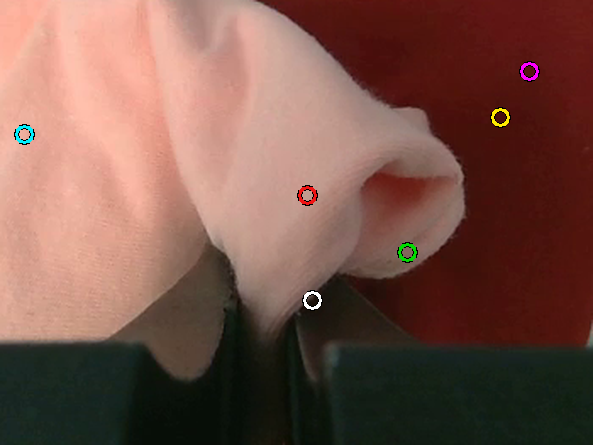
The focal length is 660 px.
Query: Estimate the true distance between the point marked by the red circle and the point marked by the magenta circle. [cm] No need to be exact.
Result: 10 cm
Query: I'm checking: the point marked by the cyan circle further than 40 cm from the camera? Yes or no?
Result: no
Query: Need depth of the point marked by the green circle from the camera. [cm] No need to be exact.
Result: 12 cm
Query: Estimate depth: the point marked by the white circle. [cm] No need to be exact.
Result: 10 cm
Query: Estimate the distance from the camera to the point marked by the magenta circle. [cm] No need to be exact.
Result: 17 cm
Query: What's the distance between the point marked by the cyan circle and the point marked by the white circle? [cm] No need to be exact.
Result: 8 cm
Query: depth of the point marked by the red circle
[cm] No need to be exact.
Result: 10 cm
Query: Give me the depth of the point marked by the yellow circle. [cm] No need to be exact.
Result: 17 cm
